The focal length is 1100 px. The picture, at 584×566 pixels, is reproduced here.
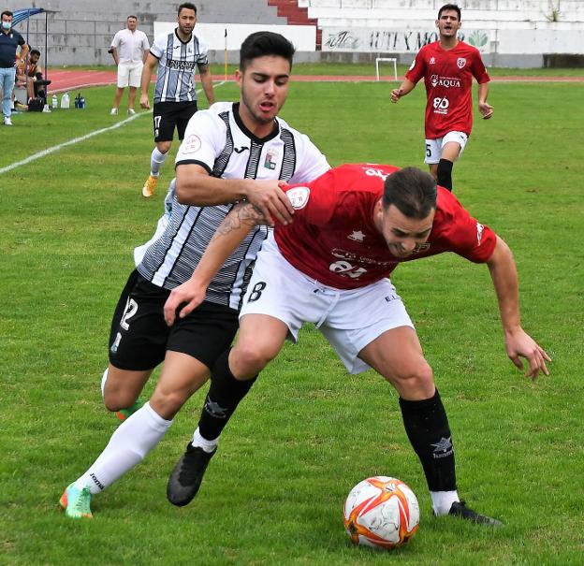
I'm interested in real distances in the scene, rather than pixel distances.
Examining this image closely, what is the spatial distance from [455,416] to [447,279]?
3952 mm

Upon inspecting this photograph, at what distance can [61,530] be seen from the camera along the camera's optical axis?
4598 mm

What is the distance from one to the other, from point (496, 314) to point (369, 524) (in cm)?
453

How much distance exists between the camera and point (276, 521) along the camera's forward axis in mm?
4836

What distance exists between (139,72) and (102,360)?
2151 cm

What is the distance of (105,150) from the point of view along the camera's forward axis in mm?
19391

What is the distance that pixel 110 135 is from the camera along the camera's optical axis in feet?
72.2

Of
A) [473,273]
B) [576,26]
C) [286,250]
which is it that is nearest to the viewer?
[286,250]

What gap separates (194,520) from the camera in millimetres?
4820

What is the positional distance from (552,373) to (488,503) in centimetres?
238

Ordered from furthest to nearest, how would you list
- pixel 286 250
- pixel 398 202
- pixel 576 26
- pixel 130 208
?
pixel 576 26, pixel 130 208, pixel 286 250, pixel 398 202

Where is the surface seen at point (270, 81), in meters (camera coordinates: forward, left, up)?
(5.07, 0.10, 0.93)

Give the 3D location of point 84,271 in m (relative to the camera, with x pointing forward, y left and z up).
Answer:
(10.04, 1.90, 0.10)

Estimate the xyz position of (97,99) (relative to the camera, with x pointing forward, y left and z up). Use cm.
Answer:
(3156, 559, 528)

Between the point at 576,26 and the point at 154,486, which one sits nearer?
the point at 154,486

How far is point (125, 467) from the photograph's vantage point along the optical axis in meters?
4.84

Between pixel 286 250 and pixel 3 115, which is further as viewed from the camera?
pixel 3 115

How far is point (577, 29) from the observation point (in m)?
52.4

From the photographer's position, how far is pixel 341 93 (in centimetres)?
3488

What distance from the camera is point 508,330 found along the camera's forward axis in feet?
15.9

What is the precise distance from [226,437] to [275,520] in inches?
46.7

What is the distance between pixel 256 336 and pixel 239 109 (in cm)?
115

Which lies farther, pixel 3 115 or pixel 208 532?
pixel 3 115
